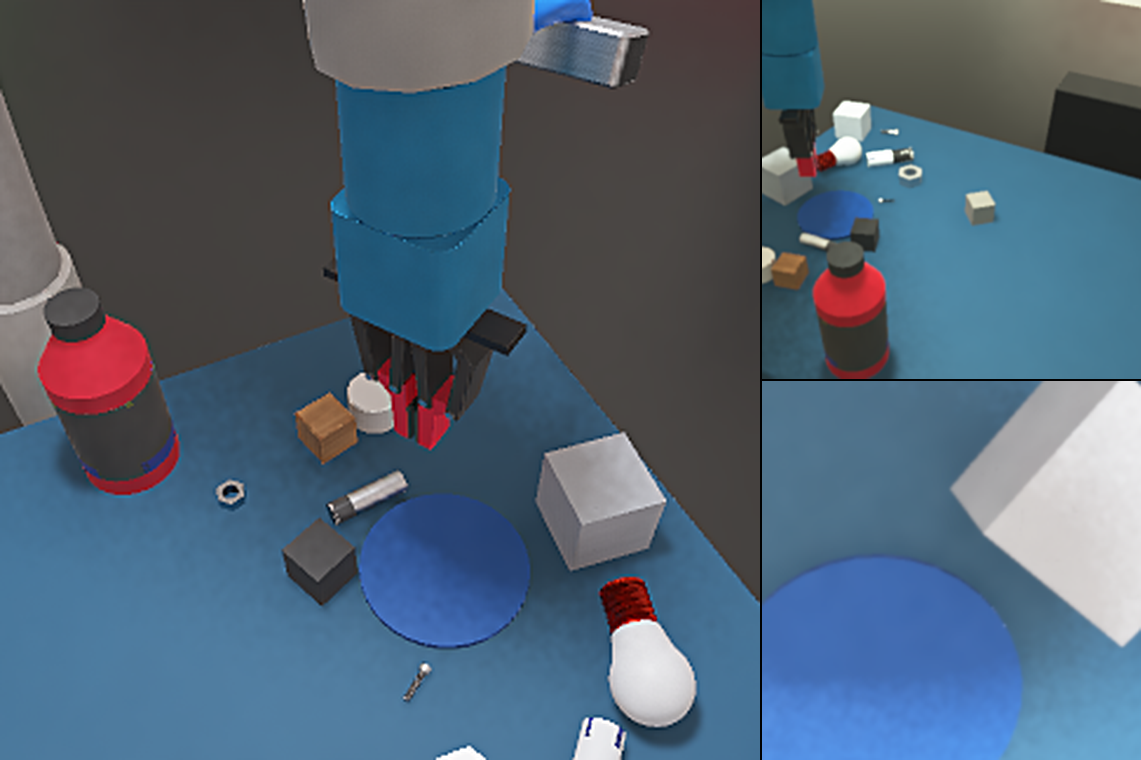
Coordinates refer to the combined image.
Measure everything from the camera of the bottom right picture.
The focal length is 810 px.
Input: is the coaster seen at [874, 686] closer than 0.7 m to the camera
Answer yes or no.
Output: Yes
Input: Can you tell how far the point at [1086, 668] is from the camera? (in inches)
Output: Around 11.2 in.
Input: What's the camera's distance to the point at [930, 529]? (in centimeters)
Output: Close to 25.8 cm.
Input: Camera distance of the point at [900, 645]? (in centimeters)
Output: Looks like 26.5 cm.
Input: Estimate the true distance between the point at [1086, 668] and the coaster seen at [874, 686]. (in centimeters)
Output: Straight line: 7.2 cm.
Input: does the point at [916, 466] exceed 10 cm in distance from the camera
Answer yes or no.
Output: Yes
